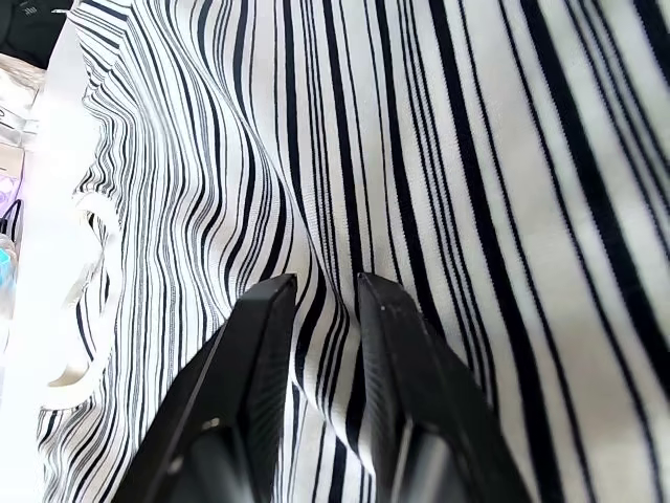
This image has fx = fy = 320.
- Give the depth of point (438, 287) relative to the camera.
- 8.5 cm
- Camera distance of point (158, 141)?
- 18.6 cm
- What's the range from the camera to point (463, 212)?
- 8.3 cm
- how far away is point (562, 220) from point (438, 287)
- 3.1 cm
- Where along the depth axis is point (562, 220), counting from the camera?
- 7.0 cm
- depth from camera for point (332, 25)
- 11.0 cm
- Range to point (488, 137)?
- 7.8 cm
